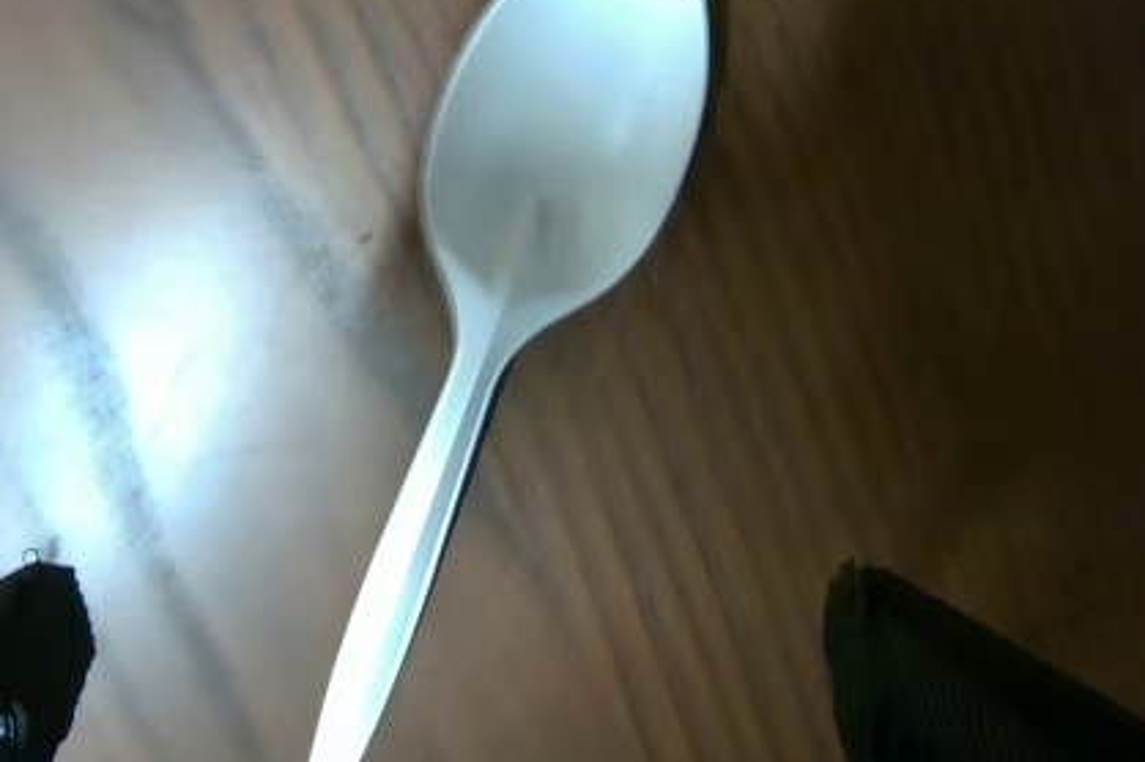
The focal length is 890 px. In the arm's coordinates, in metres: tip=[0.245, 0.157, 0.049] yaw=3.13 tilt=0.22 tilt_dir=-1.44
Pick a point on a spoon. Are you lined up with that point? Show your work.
Spoon: at (576, 91)
Where the gripper would land: (452, 416)
Error right in the image ~ 0.018 m
Error up in the image ~ 0.054 m
Image right, in the arm's axes = (cos(yaw), sin(yaw)) = (cos(3.13), sin(3.13)) = (-1.000, 0.012)
Image up, in the arm's axes = (-sin(yaw), cos(yaw)) = (-0.012, -1.000)
Move = error right * image right + error up * image up = 0.018 * (-1.000, 0.012) + 0.054 * (-0.012, -1.000) = (-0.019, -0.054) m
Target = tip + move = (0.245, 0.157) + (-0.019, -0.054) = (0.226, 0.103) m
Distance to move = sqrt((-0.019)**2 + (-0.054)**2) = 0.057 m
Lined up (within 0.02 m)? 0.057 >= 0.02, so no
